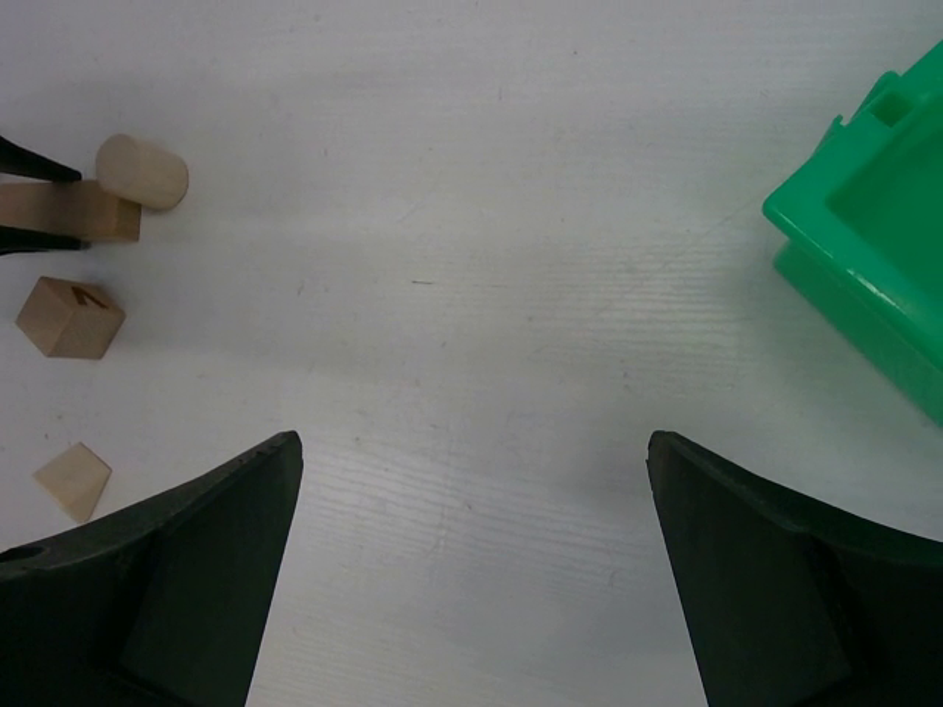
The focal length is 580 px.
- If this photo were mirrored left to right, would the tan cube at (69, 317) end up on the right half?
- yes
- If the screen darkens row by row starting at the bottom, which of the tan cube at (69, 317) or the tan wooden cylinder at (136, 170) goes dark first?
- the tan cube
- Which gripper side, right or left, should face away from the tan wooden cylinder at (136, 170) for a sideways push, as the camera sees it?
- right
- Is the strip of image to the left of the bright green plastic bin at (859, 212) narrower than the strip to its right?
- no
